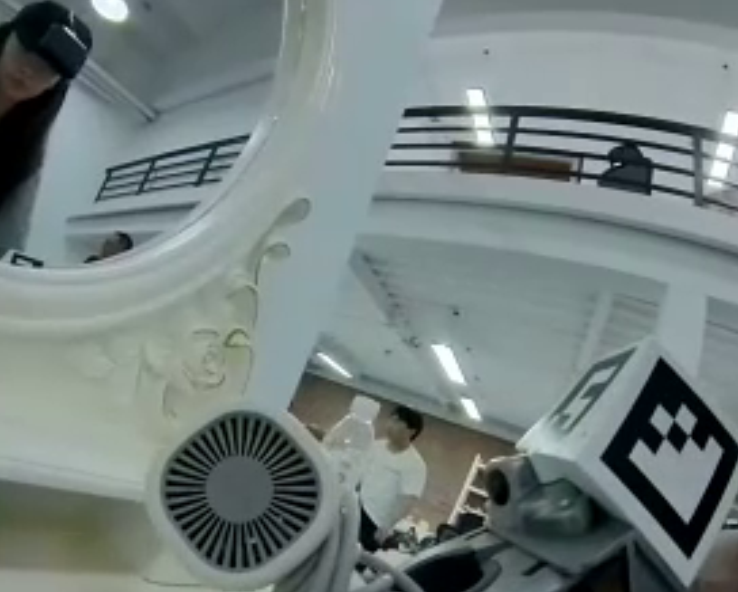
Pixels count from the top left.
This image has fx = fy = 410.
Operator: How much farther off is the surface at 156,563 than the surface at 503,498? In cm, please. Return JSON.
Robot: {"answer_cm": 5.4}
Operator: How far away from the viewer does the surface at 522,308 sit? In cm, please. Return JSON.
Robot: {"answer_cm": 353.7}
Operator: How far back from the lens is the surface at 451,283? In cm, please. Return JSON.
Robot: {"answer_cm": 362.6}
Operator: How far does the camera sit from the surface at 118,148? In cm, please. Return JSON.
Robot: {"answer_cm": 496.9}
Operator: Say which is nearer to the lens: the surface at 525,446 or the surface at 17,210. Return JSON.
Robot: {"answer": "surface at 525,446"}
